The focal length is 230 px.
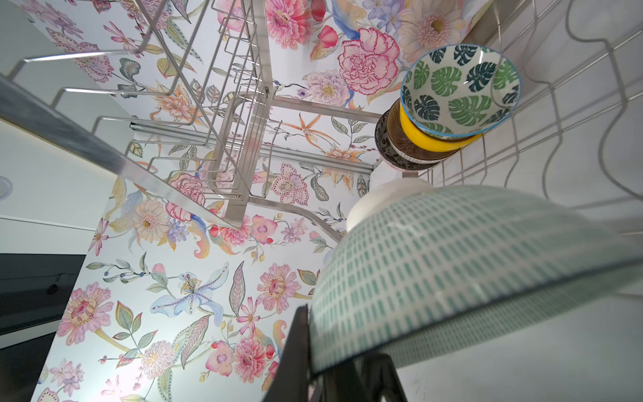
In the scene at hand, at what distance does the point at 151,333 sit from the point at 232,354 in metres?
0.267

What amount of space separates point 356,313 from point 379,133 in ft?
1.142

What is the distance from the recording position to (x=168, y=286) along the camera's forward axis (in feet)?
2.491

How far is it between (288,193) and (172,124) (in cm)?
48.4

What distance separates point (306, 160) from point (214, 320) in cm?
61.6

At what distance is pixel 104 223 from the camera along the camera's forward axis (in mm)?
781

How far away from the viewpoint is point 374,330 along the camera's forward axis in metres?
0.052

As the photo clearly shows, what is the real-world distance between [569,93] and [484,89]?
7.9cm

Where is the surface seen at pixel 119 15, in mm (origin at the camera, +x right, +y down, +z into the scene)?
(-399, -338, 458)

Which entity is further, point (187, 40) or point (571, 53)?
point (187, 40)

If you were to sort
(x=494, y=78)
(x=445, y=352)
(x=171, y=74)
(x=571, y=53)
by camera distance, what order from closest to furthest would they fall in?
(x=445, y=352), (x=571, y=53), (x=494, y=78), (x=171, y=74)

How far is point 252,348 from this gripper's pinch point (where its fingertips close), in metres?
0.806

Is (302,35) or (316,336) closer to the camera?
(316,336)

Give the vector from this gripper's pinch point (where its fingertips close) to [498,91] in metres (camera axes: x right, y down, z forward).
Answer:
(0.215, -0.161, 0.167)

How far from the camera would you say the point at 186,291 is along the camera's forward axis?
762mm

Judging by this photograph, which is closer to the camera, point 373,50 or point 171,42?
point 373,50

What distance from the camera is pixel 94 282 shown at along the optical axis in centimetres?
73.8

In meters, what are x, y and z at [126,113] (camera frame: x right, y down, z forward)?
(-0.676, -0.266, 0.807)

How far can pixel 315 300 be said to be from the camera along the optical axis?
81mm

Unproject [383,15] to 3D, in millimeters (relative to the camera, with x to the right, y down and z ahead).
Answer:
(118, -279, 380)

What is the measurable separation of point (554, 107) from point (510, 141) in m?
0.050

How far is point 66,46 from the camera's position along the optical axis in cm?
55.6

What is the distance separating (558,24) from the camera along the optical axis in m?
0.234

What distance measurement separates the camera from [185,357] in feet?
2.360

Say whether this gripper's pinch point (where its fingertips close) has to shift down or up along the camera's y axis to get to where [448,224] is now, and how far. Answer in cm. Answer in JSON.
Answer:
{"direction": "up", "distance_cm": 4.3}

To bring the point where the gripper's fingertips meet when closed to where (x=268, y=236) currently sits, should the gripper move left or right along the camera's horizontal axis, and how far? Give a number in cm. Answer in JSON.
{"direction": "left", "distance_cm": 17.0}

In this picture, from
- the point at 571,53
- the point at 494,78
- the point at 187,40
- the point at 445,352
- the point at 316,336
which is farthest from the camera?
the point at 187,40
